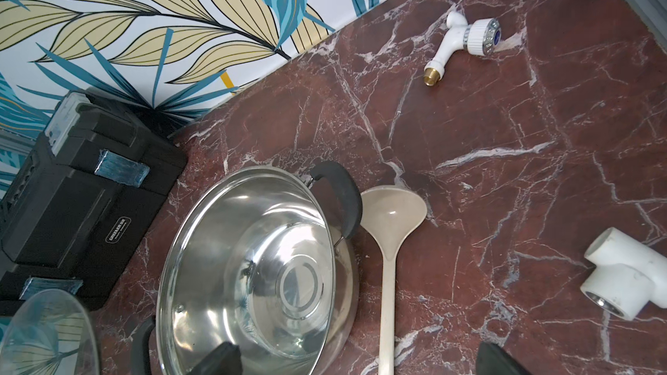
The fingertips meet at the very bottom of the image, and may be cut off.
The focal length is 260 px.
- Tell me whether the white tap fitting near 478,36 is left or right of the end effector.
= right
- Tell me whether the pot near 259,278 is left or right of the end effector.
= left
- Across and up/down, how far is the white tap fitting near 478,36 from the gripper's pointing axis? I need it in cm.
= right: 15.5 / up: 12.3
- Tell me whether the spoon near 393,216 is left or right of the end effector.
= right
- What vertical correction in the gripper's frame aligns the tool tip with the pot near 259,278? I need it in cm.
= down: 19.4
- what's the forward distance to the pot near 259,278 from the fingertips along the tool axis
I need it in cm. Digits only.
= 26.4
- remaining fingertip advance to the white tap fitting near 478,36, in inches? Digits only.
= 12.9
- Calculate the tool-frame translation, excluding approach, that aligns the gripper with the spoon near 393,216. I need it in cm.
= right: 4.7 / down: 6.8
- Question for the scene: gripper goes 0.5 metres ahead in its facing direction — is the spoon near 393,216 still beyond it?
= No
